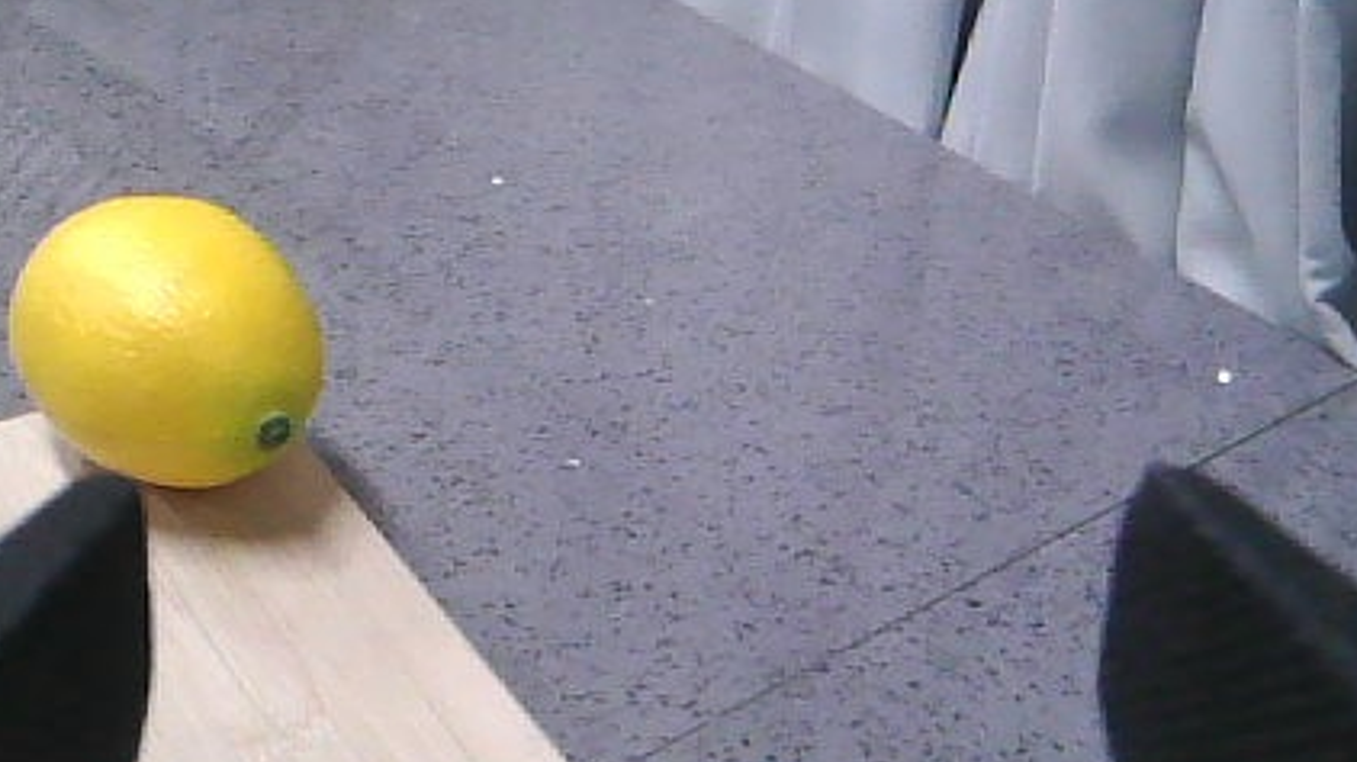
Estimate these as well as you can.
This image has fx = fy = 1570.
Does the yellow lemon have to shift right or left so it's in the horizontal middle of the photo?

right

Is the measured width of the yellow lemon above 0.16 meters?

no

